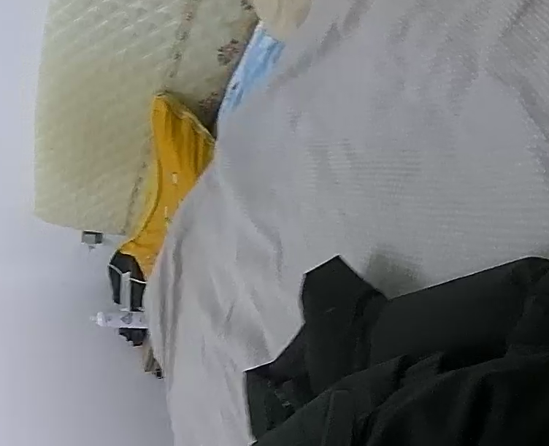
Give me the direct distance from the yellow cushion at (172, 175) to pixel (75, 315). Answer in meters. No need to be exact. 1.02 m
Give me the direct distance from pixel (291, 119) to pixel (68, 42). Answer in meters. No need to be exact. 0.74 m
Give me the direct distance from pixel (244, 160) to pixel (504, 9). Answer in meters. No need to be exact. 0.47 m
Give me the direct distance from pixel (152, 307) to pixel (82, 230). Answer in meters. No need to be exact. 0.48 m
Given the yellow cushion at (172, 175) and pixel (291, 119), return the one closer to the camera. pixel (291, 119)
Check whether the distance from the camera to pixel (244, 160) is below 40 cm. nope
